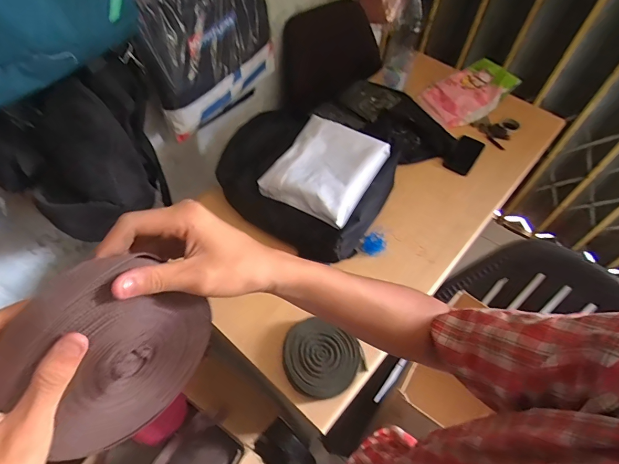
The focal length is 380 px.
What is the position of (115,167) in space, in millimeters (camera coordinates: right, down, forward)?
(-369, -123, 716)

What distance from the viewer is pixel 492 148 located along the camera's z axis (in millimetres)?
1127

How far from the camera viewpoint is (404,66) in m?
1.101

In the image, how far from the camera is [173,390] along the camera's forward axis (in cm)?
30.7

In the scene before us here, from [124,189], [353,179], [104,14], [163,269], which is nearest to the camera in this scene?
[163,269]

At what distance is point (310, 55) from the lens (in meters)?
1.525

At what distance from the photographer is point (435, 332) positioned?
0.378m

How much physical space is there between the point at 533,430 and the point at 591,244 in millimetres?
1812

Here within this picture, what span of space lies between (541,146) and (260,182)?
0.929m

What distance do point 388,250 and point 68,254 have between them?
0.834 m

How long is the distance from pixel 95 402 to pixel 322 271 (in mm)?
193

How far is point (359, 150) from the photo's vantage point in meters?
0.885

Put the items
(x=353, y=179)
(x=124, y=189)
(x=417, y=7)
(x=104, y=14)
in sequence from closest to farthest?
(x=104, y=14) < (x=124, y=189) < (x=353, y=179) < (x=417, y=7)

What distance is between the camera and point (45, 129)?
0.635m

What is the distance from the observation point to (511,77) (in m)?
1.223

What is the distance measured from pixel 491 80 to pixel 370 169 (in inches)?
26.70

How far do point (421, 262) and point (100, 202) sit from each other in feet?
2.225

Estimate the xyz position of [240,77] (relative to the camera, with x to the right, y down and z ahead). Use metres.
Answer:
(-0.179, -0.400, 0.978)

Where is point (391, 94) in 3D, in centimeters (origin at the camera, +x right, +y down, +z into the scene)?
(24.8, -41.2, 113.1)

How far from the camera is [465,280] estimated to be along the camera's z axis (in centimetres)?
105.4

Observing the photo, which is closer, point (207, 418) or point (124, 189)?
point (124, 189)

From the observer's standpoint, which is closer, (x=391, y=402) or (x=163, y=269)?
(x=163, y=269)

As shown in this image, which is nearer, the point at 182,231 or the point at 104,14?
the point at 182,231
